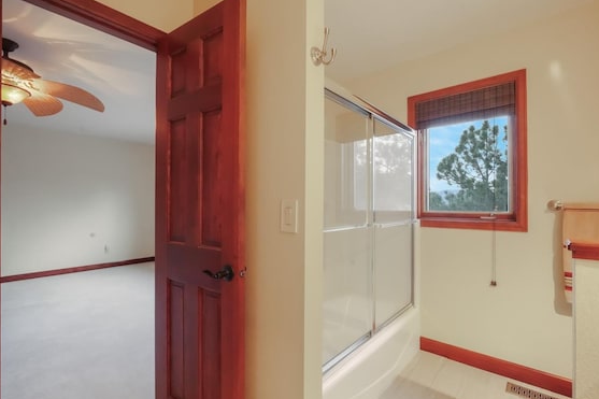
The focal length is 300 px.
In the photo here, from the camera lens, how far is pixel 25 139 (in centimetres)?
476

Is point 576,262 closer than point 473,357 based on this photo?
Yes

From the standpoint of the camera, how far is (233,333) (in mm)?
1175

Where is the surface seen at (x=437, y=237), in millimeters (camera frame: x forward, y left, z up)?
(2445, -1135, -312)

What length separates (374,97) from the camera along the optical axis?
278 cm

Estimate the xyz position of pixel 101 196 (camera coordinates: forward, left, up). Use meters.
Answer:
(5.64, 3.73, 0.06)

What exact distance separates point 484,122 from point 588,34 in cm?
71

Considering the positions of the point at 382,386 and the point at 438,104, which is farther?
the point at 438,104

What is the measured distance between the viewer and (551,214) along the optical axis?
1.96 m

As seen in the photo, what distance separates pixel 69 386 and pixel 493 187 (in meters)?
3.30

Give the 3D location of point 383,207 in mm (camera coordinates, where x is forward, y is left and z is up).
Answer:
(2273, -642, -60)

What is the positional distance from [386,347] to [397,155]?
4.73 feet

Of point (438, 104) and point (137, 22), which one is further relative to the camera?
point (438, 104)

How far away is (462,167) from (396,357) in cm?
157

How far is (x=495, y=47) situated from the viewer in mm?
2173

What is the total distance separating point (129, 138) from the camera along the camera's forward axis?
562 centimetres

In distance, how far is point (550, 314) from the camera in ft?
6.40

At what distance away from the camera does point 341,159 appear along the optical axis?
211 centimetres

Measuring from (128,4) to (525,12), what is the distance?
2325 millimetres

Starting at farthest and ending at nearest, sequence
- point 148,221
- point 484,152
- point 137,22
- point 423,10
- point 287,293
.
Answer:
point 148,221
point 484,152
point 423,10
point 137,22
point 287,293

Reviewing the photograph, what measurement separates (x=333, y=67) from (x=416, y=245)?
68.2 inches

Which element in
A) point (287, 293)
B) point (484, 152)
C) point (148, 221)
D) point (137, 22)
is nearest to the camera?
point (287, 293)

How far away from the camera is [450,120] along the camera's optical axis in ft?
7.91
